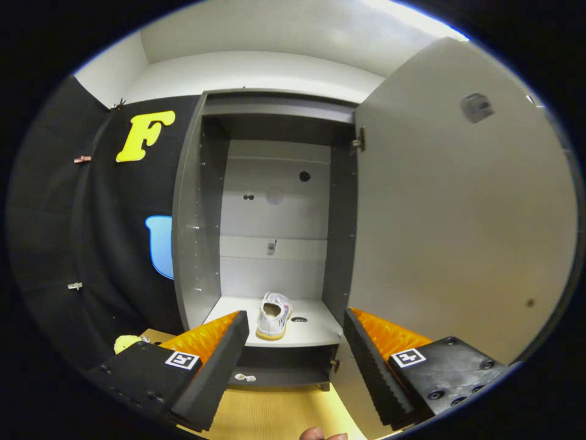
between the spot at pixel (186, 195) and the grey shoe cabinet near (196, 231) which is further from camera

grey shoe cabinet near (196, 231)

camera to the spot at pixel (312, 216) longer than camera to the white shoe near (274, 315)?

yes

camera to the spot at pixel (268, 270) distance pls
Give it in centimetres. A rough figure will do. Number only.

61

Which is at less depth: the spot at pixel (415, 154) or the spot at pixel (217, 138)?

spot at pixel (415, 154)

